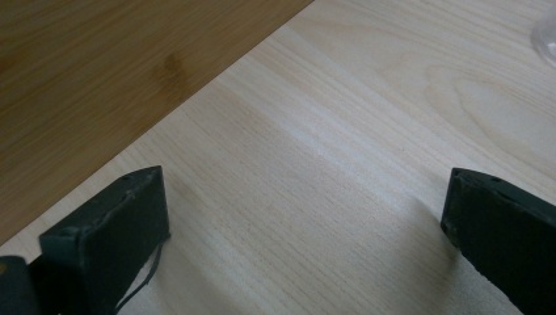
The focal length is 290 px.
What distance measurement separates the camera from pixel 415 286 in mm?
86

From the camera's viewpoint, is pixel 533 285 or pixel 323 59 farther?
pixel 323 59

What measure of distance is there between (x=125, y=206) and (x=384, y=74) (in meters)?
0.115

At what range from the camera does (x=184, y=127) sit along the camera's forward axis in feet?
0.375

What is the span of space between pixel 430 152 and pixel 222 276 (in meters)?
0.088

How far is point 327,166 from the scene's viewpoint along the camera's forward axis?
0.349ft

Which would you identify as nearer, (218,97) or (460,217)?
(460,217)

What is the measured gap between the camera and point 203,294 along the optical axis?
8.6cm

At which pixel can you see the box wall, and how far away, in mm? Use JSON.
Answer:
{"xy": [99, 72], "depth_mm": 84}

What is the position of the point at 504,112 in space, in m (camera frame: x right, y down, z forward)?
(0.094, -0.019, 0.117)

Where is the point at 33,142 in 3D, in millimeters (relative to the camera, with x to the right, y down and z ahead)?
(-70, -4, 81)

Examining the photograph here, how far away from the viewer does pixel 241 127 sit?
0.114 meters

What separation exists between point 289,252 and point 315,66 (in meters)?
0.083

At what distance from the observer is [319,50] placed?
5.28 inches

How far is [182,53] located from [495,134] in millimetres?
125

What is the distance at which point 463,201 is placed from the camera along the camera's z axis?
0.075 metres

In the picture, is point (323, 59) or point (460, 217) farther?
point (323, 59)

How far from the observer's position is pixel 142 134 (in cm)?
11.2
